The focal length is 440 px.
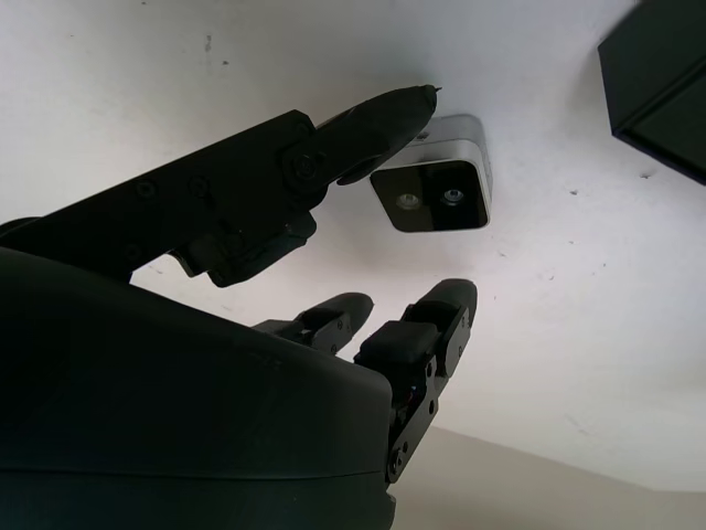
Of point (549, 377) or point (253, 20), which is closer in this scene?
point (253, 20)

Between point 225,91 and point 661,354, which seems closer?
point 225,91

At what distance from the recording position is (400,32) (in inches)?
5.09

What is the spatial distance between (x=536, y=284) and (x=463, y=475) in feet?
1.353

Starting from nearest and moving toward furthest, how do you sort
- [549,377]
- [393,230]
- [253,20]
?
[253,20], [393,230], [549,377]

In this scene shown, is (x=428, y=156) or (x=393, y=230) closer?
(x=428, y=156)

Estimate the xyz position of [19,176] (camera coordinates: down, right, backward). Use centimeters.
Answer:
(-5.0, -19.2, -24.0)

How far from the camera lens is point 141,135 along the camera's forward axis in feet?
0.631

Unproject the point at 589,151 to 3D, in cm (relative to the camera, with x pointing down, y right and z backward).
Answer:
(-4.1, 8.1, -15.3)

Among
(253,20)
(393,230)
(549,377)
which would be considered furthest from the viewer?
(549,377)

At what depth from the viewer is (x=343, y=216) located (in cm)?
21.4

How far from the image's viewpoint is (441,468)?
0.538 m

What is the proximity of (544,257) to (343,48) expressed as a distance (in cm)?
13.3

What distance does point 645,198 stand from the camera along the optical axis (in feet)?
0.556

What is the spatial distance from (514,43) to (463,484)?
0.562m

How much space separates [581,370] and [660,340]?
61 mm

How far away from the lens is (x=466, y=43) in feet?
0.415

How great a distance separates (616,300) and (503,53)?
16.4cm

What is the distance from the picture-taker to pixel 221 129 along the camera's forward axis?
18.1 centimetres

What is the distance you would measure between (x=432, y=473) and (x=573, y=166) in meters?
0.486

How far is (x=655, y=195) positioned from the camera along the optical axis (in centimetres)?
16.8

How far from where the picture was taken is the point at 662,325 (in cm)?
24.9

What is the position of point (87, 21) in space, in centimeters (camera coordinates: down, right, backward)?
(-8.7, -9.8, -15.3)
